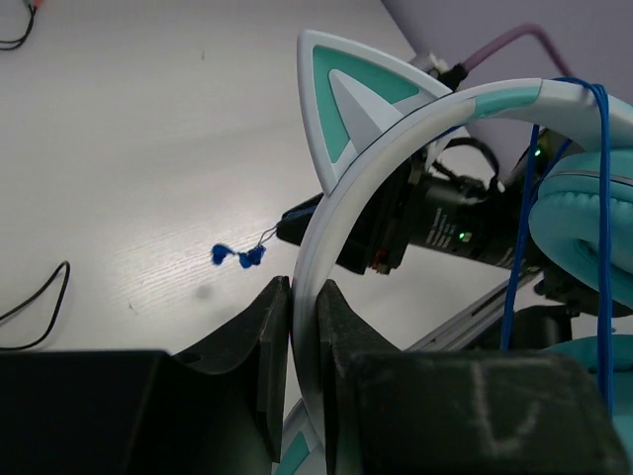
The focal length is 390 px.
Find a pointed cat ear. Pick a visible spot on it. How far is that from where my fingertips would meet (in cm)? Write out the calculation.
Where the fingertips would meet: at (304, 285), depth ≈ 14.9 cm
Pointed cat ear: at (357, 89), depth ≈ 12.4 cm
Forward = object depth - fingertip depth = 12.4 - 14.9 = -2.5 cm
Right of the fingertips ≈ 1.8 cm
Down from the fingertips ≈ -6.6 cm
Distance = √(forward² + right² + down²) = √((-2.5)² + 1.8² + (-6.6)²) = 7.3 cm
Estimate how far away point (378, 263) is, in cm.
29.8
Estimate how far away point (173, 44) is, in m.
0.556
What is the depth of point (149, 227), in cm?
44.1
